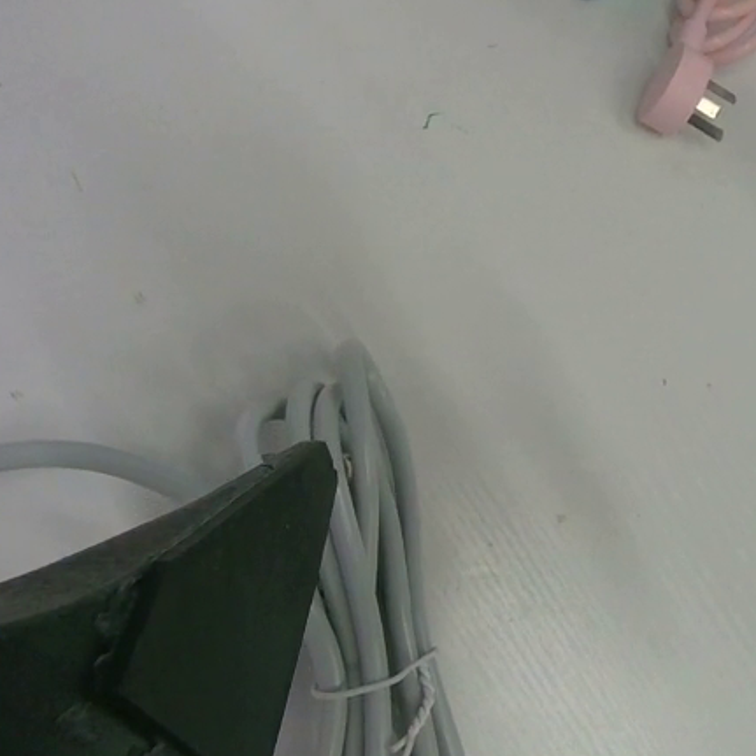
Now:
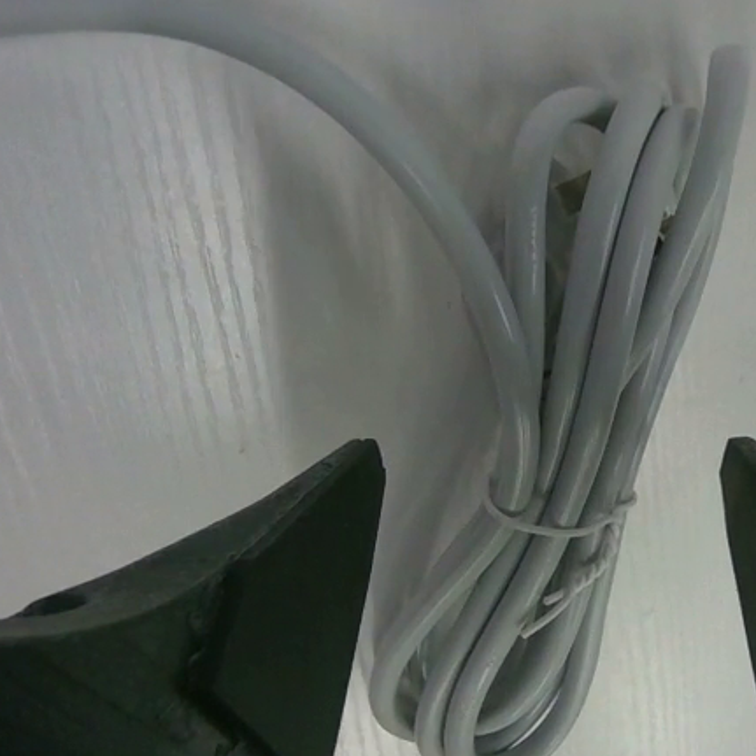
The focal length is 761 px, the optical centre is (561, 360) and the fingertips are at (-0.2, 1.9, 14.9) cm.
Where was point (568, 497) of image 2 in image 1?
[374, 660]
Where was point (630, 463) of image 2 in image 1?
[417, 625]
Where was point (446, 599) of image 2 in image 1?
out of view
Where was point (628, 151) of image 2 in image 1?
[302, 427]
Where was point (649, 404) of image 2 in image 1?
[407, 578]
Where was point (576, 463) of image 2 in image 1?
[365, 629]
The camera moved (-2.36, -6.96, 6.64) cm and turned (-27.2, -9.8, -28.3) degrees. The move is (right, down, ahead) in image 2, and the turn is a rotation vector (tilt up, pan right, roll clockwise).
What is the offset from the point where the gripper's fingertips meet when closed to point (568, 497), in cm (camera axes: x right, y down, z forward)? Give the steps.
Same point in image 1: (374, 660)
Lens distortion: small
With the camera's turn undone = (374, 660) rotated by (27.2, 9.8, 28.3) degrees = (485, 211)
Disparity in y = 211 - 497 = -286 px
Pixels from centre = 211 - 360 = -149 px
Depth = (focal length · move down - pixels from centre · move ahead) / disparity = (761 · (-6.96) - (-149) · 6.64) / (-286) = (-5296.56 - (-989.36)) / (-286) = -4307.2 / (-286) = 15.1 cm
Right of the camera = (x - centre x) · depth / focal length = (568 - 561) · 15.1 / 761 = 0.1 cm
Down from the camera = (y - centre y) · depth / focal length = (497 - 360) · 15.1 / 761 = 2.7 cm
From the fingertips = (right, down, depth) - fingertips = (0.1, 2.7, 15.1) - (-0.2, 1.9, 14.9) = (0.3, 0.8, 0.2) cm
Between the fingers? yes
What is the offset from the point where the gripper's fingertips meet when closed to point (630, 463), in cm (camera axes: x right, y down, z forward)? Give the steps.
Same point in image 1: (417, 625)
Lens distortion: small
With the camera's turn undone = (417, 625) rotated by (27.2, 9.8, 28.3) degrees = (533, 202)
Disparity in y = 202 - 463 = -261 px
Pixels from centre = 202 - 360 = -158 px
Depth = (focal length · move down - pixels from centre · move ahead) / disparity = (761 · (-6.96) - (-158) · 6.64) / (-261) = (-5296.56 - (-1049.12)) / (-261) = -4247.44 / (-261) = 16.3 cm
Right of the camera = (x - centre x) · depth / focal length = (630 - 561) · 16.3 / 761 = 1.5 cm
Down from the camera = (y - centre y) · depth / focal length = (463 - 360) · 16.3 / 761 = 2.2 cm
From the fingertips = (right, down, depth) - fingertips = (1.5, 2.2, 16.3) - (-0.2, 1.9, 14.9) = (1.7, 0.3, 1.4) cm
Between the fingers? maybe
